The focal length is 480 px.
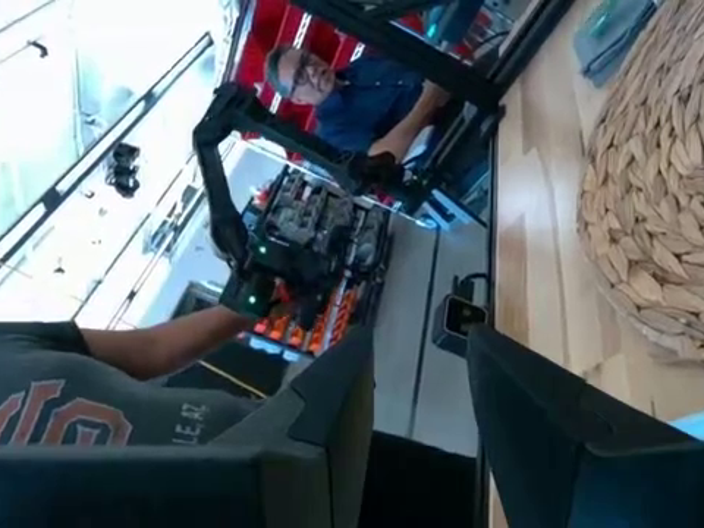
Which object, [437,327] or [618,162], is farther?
[437,327]

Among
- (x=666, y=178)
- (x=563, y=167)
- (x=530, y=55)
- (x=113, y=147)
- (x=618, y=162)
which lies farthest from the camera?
(x=113, y=147)

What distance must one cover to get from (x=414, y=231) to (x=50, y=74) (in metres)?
2.769

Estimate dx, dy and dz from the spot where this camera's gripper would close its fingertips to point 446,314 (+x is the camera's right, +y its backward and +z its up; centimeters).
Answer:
(7.0, -32.4, -2.8)

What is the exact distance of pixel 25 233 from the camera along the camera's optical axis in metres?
2.716

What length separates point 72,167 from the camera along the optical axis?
3070 mm

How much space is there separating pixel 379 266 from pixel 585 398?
3.587 m

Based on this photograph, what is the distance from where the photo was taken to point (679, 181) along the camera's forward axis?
273mm

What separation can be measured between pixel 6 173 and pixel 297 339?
220.7 centimetres

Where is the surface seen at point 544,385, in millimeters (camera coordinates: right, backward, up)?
(30, -72, -19)

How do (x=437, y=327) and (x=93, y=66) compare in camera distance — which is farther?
(x=93, y=66)

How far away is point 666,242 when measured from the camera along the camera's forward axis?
25.9cm

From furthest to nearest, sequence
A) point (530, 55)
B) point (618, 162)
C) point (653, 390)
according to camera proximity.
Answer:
point (530, 55) → point (618, 162) → point (653, 390)

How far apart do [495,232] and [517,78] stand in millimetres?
284

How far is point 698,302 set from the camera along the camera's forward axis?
0.221 meters

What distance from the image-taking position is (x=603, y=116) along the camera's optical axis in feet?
1.270

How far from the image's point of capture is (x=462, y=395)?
6.632 ft

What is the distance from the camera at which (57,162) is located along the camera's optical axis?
3615 mm

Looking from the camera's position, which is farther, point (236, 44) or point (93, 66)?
point (93, 66)

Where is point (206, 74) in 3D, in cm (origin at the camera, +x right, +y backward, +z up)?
(-111.2, -369.0, 145.3)

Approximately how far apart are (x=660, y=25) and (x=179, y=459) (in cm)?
45.7

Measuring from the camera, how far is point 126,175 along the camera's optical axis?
405.9 centimetres

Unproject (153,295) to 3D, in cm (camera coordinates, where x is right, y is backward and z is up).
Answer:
(-177.2, -435.1, -28.3)

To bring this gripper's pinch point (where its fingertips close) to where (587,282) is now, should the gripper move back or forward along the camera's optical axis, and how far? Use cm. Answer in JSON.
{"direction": "forward", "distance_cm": 23.2}

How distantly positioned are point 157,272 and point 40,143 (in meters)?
1.423

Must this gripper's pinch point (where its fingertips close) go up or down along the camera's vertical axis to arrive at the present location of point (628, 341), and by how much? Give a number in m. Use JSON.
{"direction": "down", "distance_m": 0.029}

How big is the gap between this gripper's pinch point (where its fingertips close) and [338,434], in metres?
0.050
